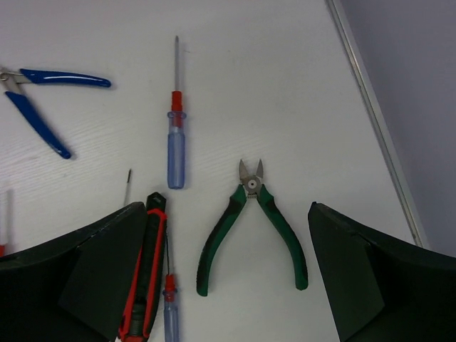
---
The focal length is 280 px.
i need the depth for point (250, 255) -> 30.8 centimeters.
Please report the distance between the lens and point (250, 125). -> 31.4 centimeters.
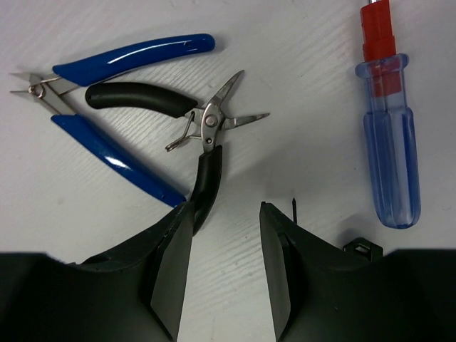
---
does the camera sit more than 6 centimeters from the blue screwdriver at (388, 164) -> Yes.
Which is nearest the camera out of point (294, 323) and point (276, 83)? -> Point (294, 323).
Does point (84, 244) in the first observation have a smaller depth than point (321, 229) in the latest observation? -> Yes.
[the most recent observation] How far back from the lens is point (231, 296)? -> 18.2 centimeters.
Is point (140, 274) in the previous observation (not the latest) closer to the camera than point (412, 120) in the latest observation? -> No.
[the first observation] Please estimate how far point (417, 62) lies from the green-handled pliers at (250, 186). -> 22.9 centimeters.
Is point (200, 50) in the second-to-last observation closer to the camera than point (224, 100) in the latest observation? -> No.
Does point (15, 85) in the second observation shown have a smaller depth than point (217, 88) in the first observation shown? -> Yes.
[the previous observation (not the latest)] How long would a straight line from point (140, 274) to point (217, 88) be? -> 21.1 centimeters.
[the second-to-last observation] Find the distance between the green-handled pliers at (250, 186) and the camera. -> 30.0 centimeters.
